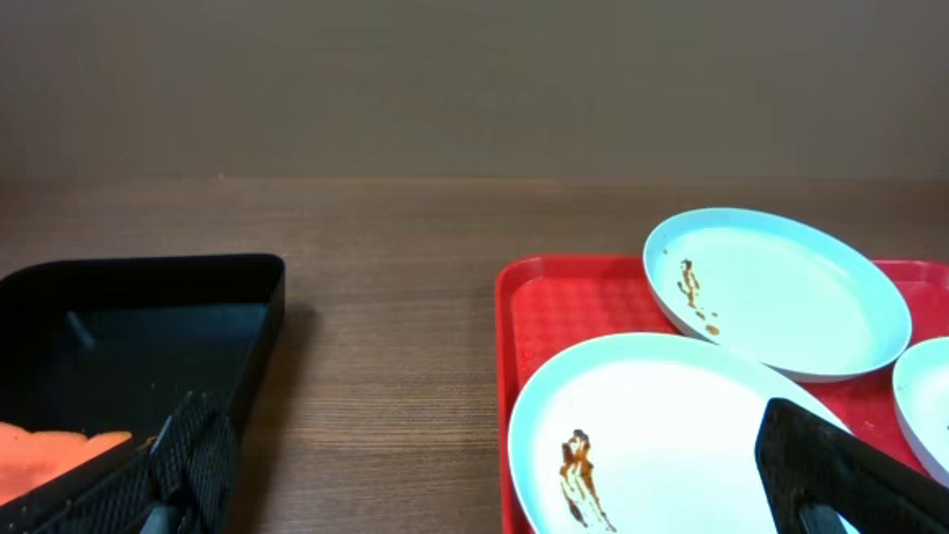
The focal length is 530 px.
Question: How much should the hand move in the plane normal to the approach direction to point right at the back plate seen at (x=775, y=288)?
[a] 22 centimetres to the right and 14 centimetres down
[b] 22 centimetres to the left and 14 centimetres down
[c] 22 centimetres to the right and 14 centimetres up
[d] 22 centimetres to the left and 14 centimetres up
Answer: a

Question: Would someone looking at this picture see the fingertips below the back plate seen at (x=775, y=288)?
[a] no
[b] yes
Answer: b

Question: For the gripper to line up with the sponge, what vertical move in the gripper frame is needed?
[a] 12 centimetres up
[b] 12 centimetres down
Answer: b

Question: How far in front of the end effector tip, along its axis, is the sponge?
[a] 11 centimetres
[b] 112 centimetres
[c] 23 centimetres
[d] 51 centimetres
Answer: a

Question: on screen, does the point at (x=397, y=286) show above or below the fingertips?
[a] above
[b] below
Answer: a

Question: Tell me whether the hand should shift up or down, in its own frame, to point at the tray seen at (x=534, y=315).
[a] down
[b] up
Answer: a

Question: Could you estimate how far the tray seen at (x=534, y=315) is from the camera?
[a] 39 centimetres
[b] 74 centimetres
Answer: a

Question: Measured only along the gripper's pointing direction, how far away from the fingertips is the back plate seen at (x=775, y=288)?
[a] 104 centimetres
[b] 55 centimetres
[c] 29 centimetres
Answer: c

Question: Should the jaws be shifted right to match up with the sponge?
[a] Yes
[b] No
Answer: b

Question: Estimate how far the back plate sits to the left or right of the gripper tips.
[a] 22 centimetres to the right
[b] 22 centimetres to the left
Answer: a

